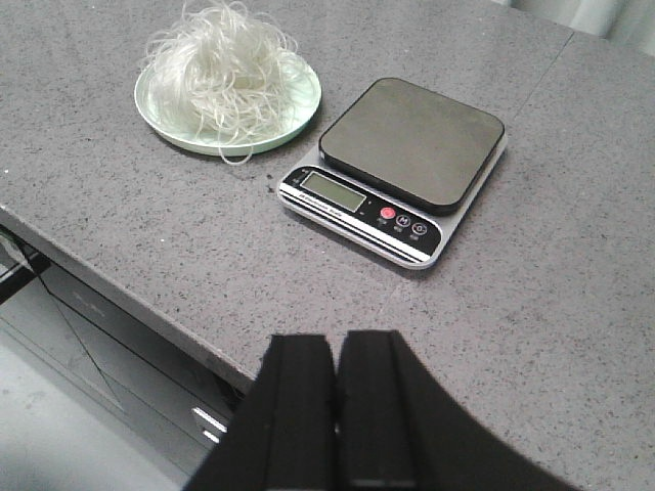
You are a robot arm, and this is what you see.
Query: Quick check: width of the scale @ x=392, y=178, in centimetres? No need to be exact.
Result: 14 cm
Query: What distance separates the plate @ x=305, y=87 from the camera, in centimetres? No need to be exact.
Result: 53 cm
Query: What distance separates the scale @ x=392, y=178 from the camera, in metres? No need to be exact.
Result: 0.42 m
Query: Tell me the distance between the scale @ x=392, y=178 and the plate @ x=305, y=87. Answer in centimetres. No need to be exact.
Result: 17 cm
